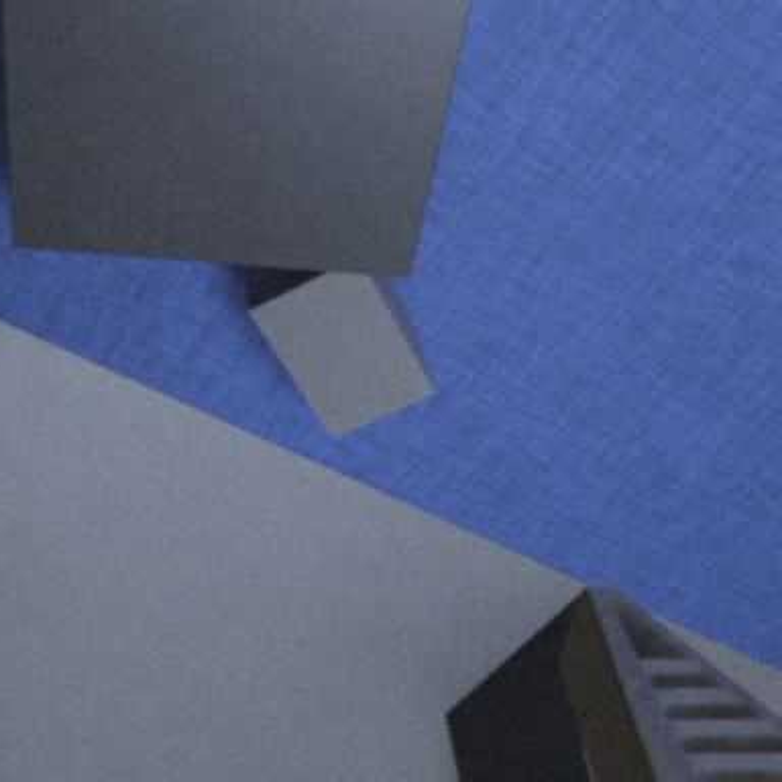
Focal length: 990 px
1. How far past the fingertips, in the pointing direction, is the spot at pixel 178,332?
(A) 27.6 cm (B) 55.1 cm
A
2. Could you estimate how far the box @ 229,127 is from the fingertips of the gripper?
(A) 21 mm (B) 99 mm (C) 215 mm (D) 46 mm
C
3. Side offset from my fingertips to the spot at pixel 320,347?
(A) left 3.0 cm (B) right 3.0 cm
B
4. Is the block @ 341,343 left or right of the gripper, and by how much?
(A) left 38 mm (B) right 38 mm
B
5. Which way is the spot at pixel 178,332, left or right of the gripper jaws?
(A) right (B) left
B
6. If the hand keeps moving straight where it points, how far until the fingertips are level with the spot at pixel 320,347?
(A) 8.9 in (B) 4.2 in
A
